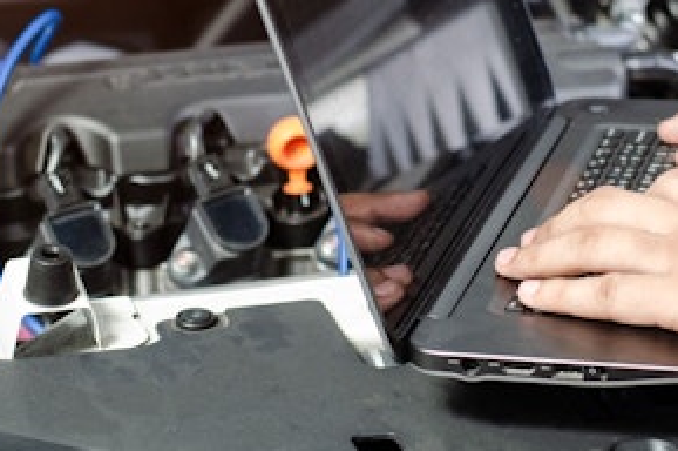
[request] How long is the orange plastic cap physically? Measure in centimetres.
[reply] 4
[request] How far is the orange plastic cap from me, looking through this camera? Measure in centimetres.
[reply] 140
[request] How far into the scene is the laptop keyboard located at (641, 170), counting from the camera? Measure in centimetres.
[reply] 137
